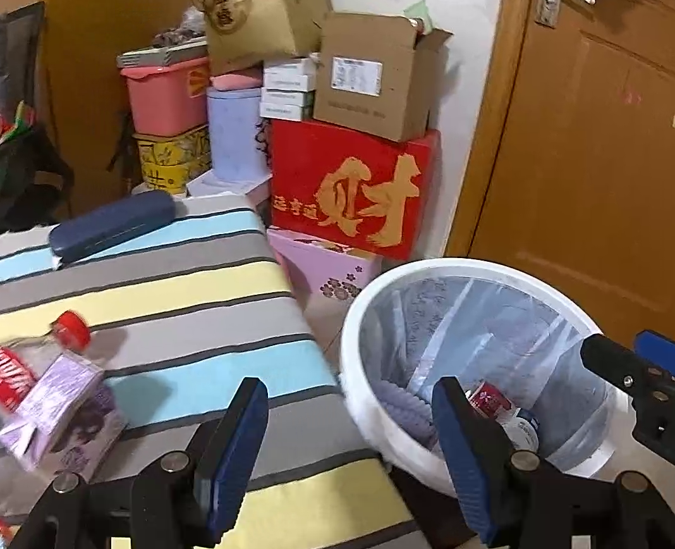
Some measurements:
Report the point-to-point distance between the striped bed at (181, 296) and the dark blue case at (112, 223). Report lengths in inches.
5.2 inches.

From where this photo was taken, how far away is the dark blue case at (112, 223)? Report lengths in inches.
13.8 inches.

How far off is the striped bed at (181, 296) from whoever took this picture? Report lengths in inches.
12.0 inches.

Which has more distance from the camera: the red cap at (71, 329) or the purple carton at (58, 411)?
The red cap.

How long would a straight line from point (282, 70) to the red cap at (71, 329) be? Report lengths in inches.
30.3 inches.

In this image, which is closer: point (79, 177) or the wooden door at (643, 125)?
The wooden door at (643, 125).

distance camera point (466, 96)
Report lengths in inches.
32.9 inches.

